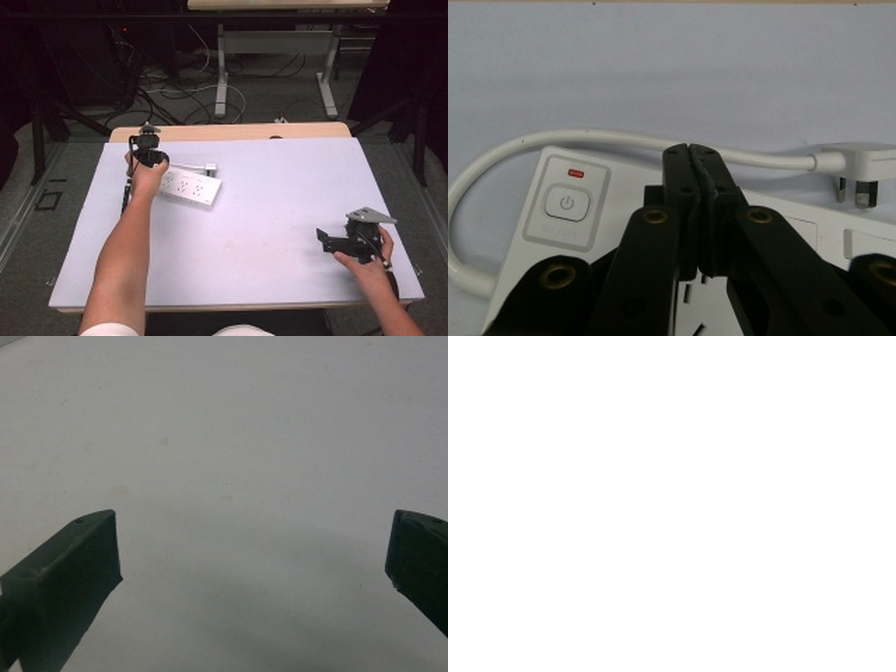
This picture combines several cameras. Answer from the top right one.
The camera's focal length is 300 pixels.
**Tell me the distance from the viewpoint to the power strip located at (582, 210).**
It's 12.9cm away.

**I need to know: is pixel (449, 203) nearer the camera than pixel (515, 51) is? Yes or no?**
yes

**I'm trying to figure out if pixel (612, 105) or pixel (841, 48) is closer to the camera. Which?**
Pixel (612, 105) sits closer.

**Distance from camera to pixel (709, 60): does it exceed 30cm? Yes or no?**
no

